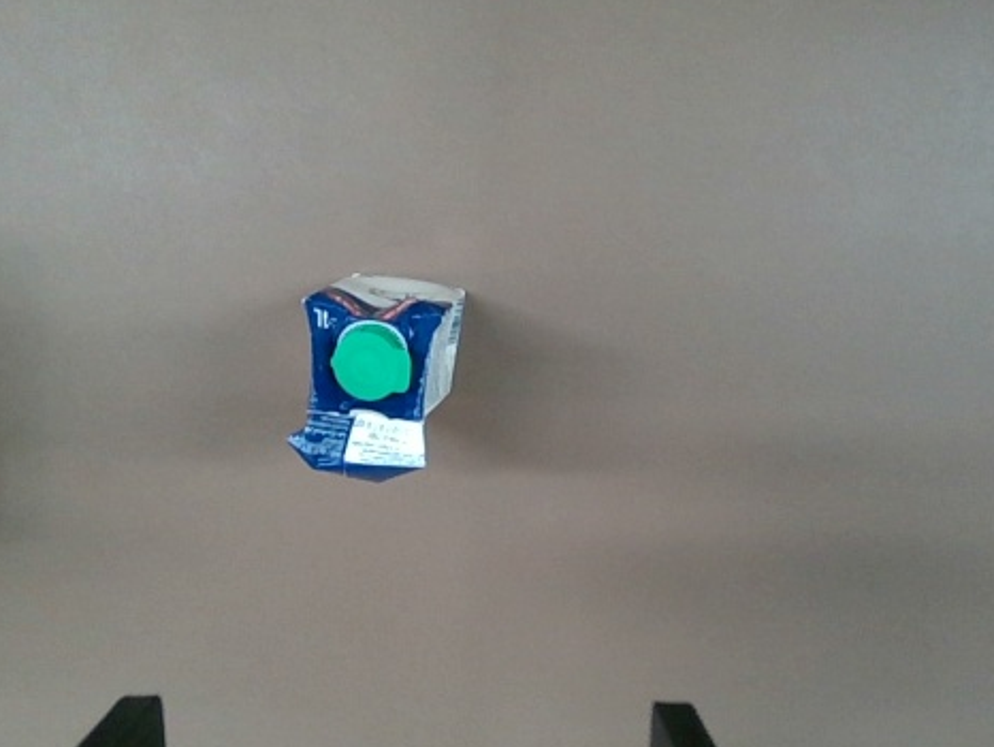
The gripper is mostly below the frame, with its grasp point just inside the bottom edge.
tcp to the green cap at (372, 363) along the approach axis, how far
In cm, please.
20.2 cm

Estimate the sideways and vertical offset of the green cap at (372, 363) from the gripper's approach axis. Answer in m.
0.030 m left and 0.062 m up

